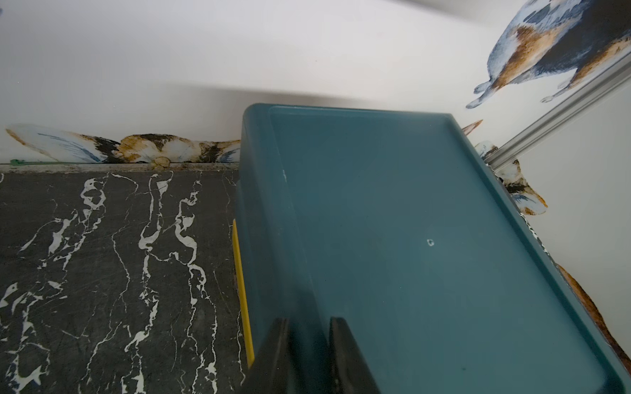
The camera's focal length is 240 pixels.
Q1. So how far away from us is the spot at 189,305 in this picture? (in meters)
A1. 0.268 meters

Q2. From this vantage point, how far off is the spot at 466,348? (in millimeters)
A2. 116 millimeters

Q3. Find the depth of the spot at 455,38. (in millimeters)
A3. 316 millimeters

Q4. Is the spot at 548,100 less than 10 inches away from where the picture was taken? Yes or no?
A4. no

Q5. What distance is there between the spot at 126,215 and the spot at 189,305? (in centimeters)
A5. 13.0 centimeters

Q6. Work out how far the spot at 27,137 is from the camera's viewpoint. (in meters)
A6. 0.275 meters

